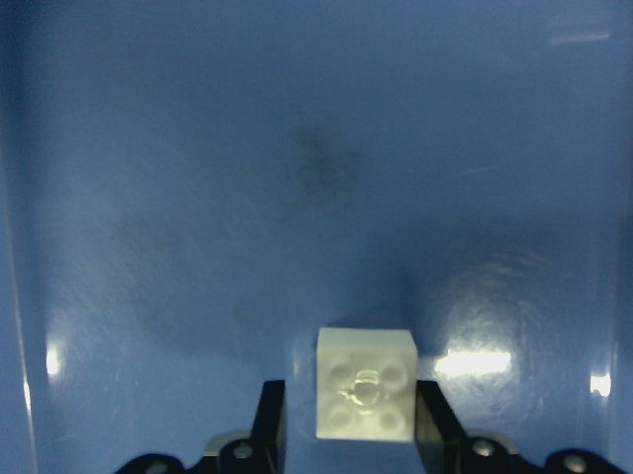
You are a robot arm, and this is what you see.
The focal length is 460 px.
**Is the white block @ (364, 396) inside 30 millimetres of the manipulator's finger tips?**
Yes.

